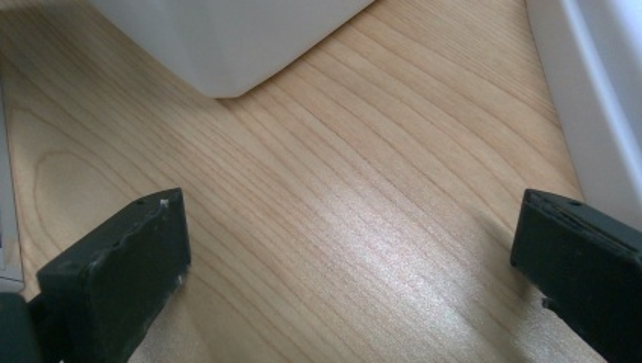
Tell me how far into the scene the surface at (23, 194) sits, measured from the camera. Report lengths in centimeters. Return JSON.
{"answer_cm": 10.8}
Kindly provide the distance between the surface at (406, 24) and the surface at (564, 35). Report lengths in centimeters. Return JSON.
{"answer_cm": 5.8}
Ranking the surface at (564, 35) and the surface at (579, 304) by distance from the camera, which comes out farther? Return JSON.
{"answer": "surface at (564, 35)"}
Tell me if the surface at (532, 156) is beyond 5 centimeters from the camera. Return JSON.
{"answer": true}
